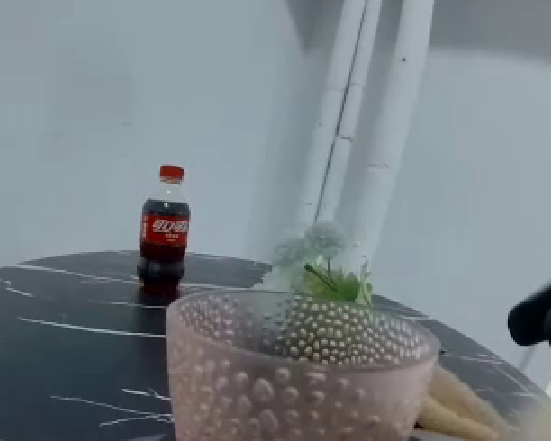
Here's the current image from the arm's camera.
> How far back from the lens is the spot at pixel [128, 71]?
Looks like 0.635 m.
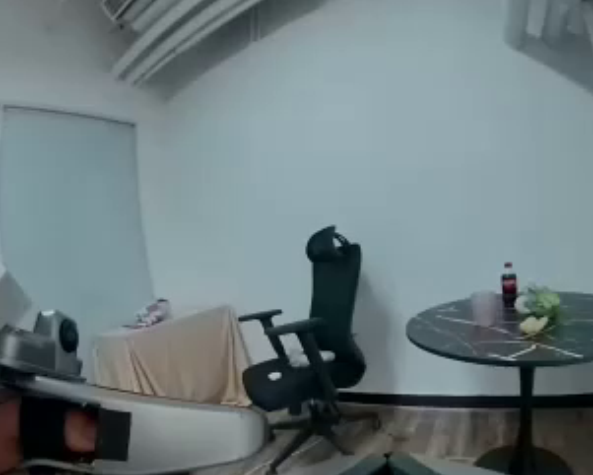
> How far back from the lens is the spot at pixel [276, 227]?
Looks like 2.050 m.
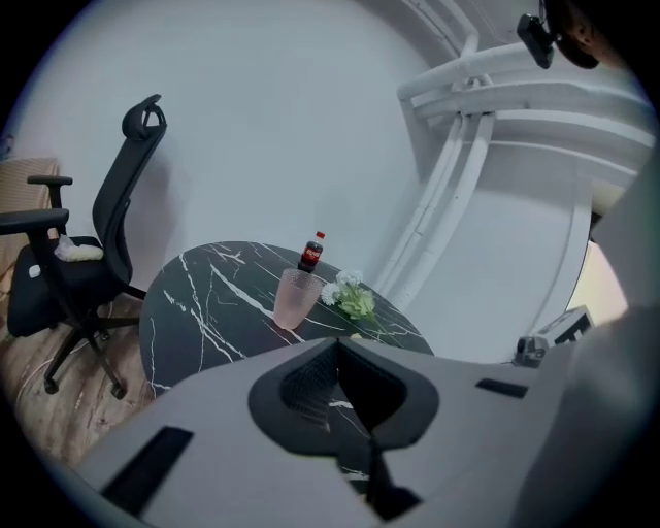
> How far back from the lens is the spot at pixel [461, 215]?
Looks like 0.605 m.
